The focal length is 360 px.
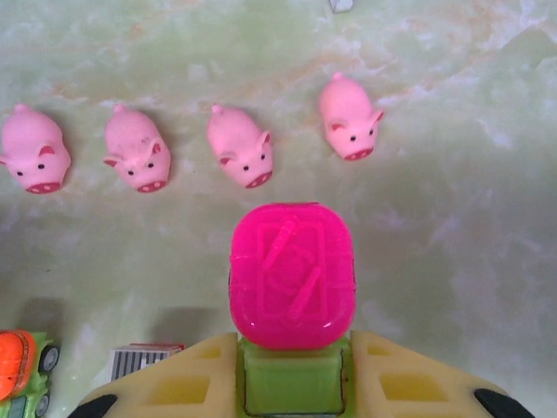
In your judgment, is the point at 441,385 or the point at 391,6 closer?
the point at 441,385

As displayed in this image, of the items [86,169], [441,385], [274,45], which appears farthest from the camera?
[274,45]

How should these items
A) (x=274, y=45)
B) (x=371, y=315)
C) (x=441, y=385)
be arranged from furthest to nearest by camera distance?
(x=274, y=45)
(x=371, y=315)
(x=441, y=385)

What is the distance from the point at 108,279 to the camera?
8.02 inches

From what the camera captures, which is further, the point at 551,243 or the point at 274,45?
the point at 274,45

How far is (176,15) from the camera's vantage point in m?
0.255

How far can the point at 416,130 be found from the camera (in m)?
0.225

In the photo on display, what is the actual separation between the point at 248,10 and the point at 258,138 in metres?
0.117

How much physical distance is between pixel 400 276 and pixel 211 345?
0.144 m

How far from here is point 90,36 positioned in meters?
0.251

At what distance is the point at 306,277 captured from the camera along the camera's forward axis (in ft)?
0.227

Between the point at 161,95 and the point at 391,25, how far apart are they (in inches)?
6.45

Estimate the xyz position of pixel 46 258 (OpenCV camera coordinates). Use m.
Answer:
(-0.132, 0.028, 0.208)

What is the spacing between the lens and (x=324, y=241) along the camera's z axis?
2.80 inches

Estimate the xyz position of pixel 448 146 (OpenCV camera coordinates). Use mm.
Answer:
(106, -39, 222)

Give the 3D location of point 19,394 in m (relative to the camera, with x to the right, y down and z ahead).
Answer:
(-0.120, 0.086, 0.169)

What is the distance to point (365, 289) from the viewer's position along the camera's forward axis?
0.651 ft

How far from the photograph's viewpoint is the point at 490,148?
0.724 feet

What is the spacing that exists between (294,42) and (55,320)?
0.224 metres

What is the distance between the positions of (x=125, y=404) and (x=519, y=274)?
0.212m

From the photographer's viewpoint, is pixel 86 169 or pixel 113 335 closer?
pixel 113 335

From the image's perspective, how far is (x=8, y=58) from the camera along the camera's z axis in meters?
0.247

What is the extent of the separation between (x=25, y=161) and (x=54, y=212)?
0.033 meters
